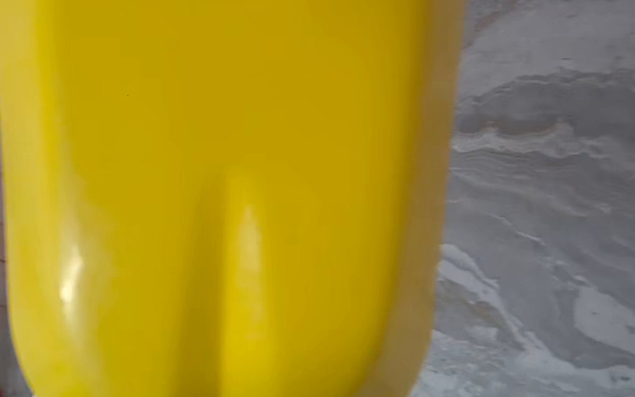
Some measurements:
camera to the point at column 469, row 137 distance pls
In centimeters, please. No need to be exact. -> 30 cm from the camera.
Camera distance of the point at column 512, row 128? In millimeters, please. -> Roughly 284 mm.
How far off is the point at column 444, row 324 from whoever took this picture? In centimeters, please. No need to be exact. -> Looks like 27 cm.
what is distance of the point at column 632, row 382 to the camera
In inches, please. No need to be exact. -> Somewhere near 9 in.
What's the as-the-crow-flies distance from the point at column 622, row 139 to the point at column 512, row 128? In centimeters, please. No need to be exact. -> About 5 cm apart.
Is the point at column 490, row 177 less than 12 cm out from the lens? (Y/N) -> N.
